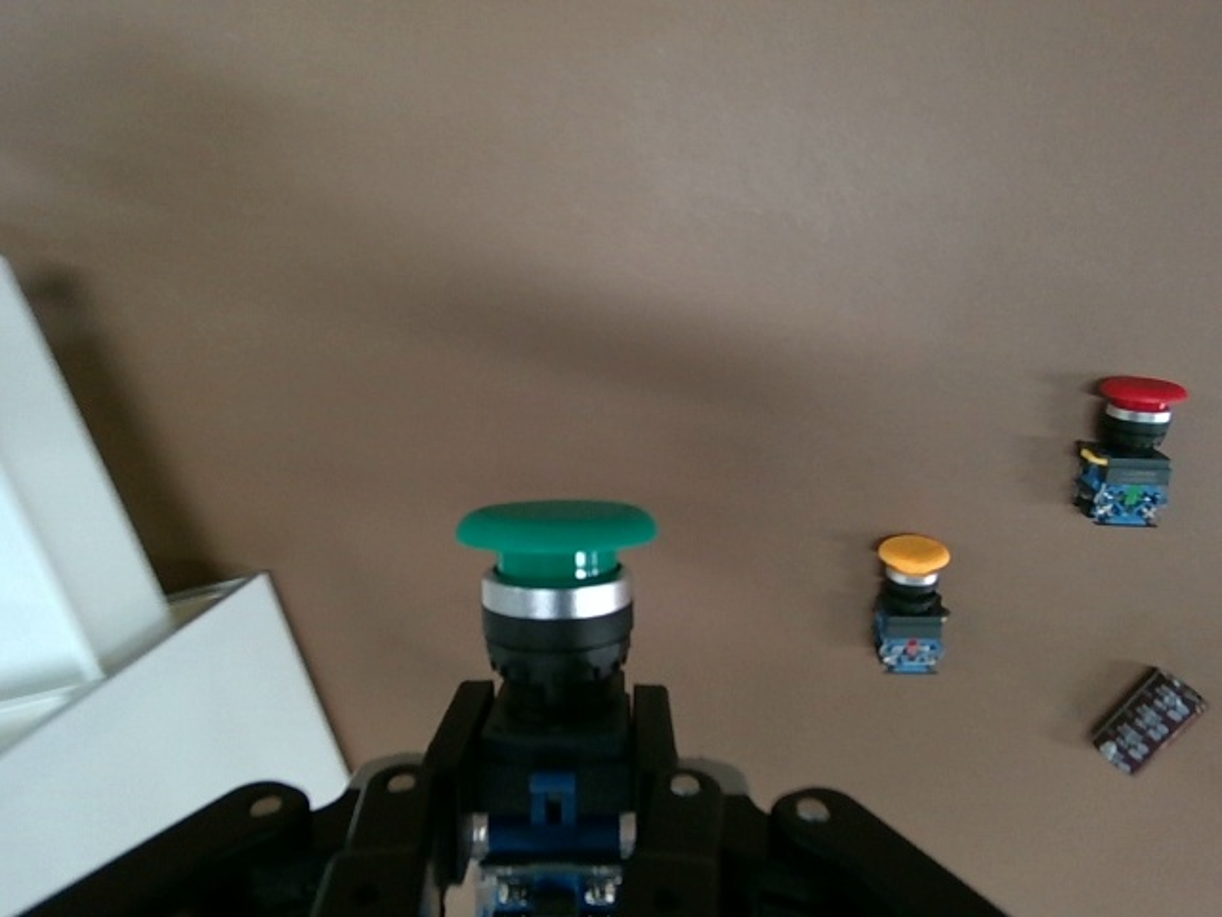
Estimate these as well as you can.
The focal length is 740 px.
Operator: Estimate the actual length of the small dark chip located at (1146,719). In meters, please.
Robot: Roughly 0.064 meters.
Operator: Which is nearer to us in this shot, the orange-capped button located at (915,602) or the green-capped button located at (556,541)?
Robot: The green-capped button is closer to the camera.
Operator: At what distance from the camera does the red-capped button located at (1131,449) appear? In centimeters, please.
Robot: 39.7 centimeters from the camera.
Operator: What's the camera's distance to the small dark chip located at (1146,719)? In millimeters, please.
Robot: It's about 440 millimeters away.
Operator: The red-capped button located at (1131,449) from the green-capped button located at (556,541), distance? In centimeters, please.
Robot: Around 37.8 centimeters, point to point.
